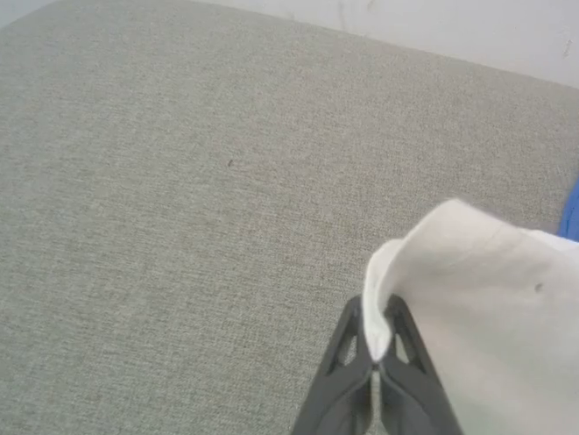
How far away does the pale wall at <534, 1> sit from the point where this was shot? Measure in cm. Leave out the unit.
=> 45.1
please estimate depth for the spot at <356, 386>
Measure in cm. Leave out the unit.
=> 7.2
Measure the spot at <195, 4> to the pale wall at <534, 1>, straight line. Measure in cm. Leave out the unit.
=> 35.2
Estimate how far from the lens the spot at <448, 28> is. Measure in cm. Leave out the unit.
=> 50.3
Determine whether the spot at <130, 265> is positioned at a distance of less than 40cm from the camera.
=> yes
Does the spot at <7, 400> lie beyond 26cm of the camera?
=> no
